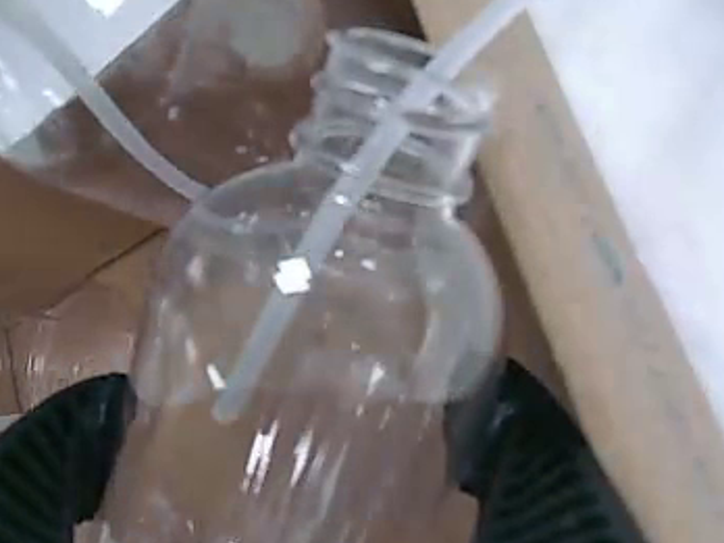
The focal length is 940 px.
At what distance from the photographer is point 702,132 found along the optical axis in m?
0.16

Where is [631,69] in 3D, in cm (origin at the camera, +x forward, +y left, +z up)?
(16.6, -4.6, 3.4)

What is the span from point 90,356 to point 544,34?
0.13m

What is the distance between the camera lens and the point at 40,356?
0.772 ft

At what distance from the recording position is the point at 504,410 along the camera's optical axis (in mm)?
125

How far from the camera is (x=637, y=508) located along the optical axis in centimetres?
10.4

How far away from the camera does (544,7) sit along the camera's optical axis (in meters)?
0.18

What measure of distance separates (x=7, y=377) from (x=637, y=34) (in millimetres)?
167

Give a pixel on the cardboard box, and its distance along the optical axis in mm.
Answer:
(596, 265), 130 mm

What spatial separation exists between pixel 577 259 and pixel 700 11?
0.203 ft

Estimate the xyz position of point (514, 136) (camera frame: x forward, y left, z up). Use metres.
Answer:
(0.126, -0.020, 0.018)

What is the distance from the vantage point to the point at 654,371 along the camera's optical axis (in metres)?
0.13

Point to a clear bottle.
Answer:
(313, 308)

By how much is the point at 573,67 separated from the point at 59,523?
0.389ft

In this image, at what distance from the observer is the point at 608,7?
0.556 feet

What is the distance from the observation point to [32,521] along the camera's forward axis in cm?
10.1
